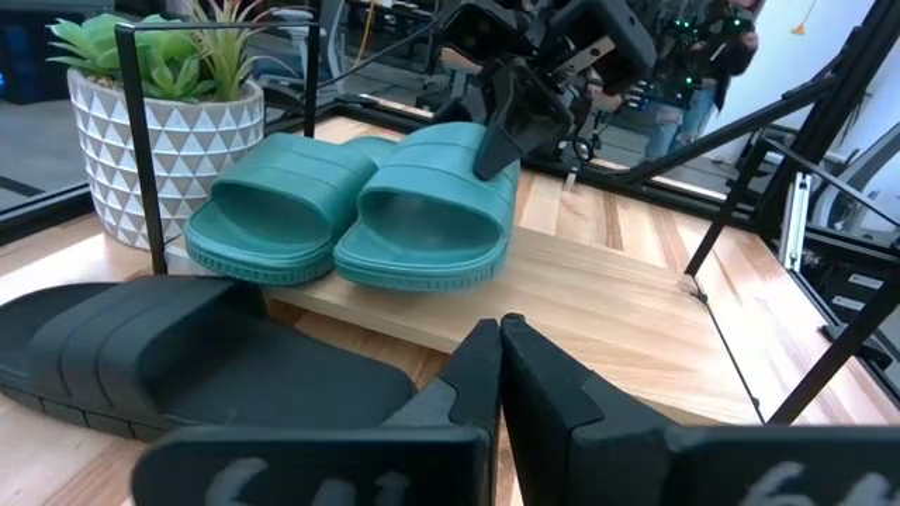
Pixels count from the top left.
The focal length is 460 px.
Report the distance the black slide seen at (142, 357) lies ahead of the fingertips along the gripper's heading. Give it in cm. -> 8.4 centimeters
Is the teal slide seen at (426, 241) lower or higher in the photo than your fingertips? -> Higher
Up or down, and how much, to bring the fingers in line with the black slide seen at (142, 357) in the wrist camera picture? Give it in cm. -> Down by 6.0 centimeters
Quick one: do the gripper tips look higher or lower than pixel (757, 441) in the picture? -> Higher
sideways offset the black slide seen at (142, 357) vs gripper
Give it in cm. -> Left by 15.5 centimeters
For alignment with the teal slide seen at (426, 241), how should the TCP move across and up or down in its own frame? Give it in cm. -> Left by 2.8 centimeters; down by 3.3 centimeters
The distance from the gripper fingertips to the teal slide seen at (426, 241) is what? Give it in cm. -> 18.4 centimeters
